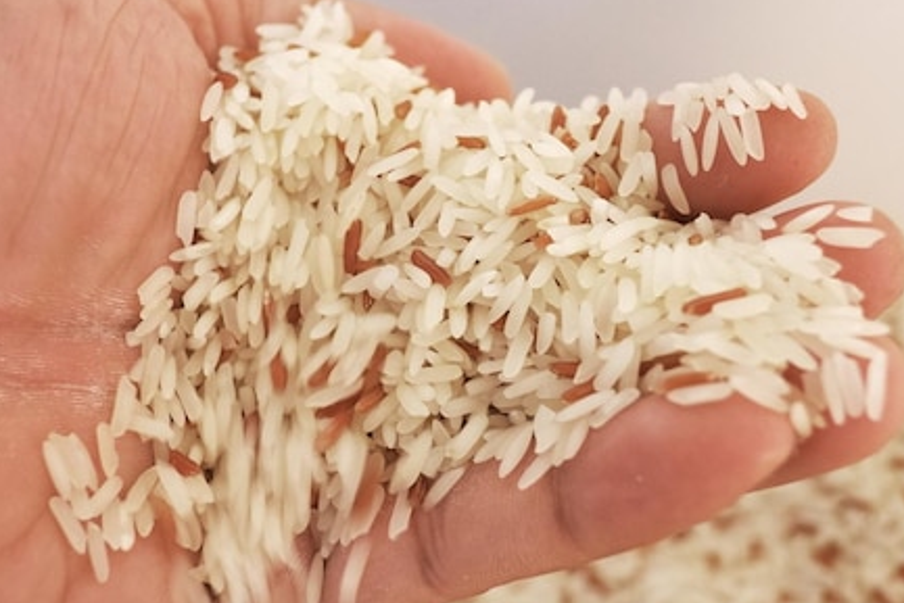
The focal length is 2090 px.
Measured end to end, the pile of rice at (439, 303) is approximately 9.8 centimeters.
The distance from the camera to the pile of rice at (439, 303) comes out to 23.4 centimeters.
